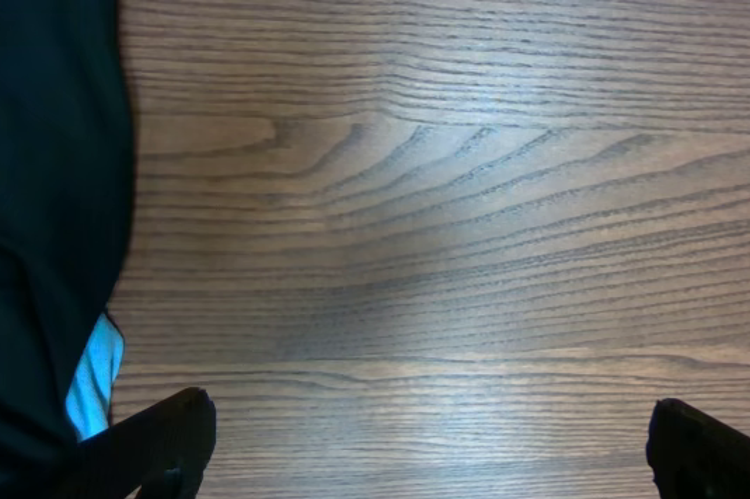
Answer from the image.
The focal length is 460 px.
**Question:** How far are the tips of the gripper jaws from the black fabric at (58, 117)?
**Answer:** 0.199 m

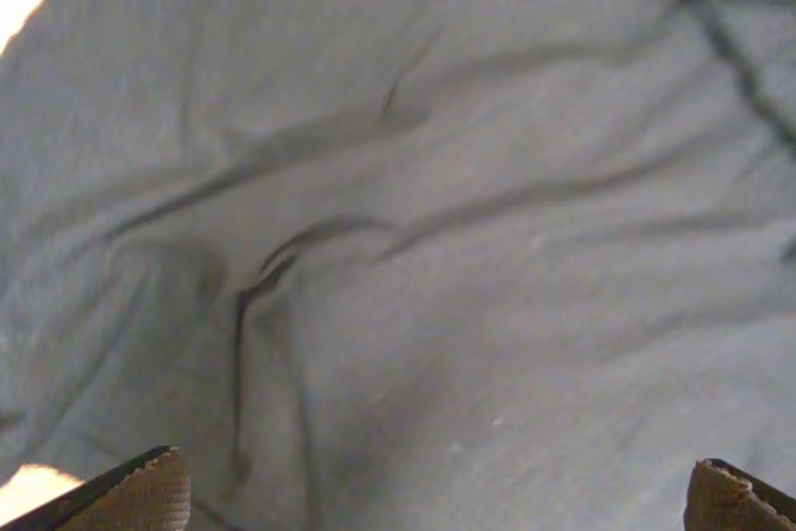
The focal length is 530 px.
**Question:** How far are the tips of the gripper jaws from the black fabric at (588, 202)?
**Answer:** 0.190 m

